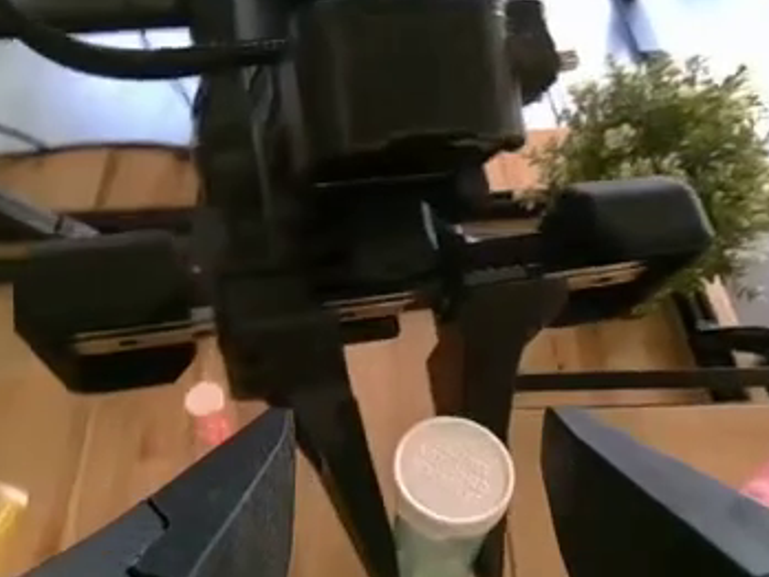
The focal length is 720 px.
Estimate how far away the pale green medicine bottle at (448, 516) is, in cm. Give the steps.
True size ~ 2.3 cm
Edges: (397, 516), (503, 516)
Size in pixels = 503 - 397 = 106 px
Distance from the camera = focal length * true size / size in pixels = 720 * 2.3 / 106 = 15.6 cm
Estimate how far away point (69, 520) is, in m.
0.516
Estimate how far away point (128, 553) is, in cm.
6.2
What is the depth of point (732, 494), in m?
0.075
